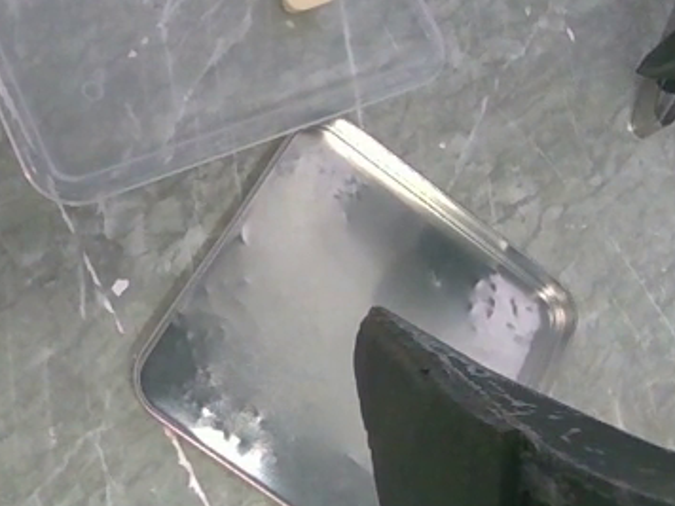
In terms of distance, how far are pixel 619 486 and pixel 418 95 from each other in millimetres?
417

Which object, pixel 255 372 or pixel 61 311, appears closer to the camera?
pixel 61 311

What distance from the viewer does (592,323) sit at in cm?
49.1

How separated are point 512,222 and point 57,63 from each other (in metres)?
0.263

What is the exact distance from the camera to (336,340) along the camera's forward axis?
41.9cm

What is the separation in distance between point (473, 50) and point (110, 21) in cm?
21.6

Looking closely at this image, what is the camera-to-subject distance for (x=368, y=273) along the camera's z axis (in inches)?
17.15

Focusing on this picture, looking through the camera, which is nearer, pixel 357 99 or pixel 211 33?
pixel 211 33

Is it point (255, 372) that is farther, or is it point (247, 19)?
point (247, 19)

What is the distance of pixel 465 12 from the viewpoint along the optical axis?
508 millimetres

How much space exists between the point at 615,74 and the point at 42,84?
1.157 feet

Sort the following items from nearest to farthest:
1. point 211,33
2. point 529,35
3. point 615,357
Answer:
1. point 211,33
2. point 615,357
3. point 529,35

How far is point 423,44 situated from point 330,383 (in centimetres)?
20.6

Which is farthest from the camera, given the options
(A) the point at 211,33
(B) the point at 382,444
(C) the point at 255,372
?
(A) the point at 211,33

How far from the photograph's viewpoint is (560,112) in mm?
520

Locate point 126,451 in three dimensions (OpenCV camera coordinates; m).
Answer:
(-0.095, 0.089, 0.359)

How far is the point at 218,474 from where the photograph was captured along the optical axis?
1.234 ft

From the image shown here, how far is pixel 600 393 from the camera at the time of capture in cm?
48.1

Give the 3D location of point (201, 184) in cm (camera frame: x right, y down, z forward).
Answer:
(-6.8, -3.4, 40.6)

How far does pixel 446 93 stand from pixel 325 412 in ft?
0.648

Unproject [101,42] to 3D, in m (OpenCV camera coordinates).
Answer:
(-0.120, -0.108, 0.400)

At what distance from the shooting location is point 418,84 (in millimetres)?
479

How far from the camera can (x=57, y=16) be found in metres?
0.393
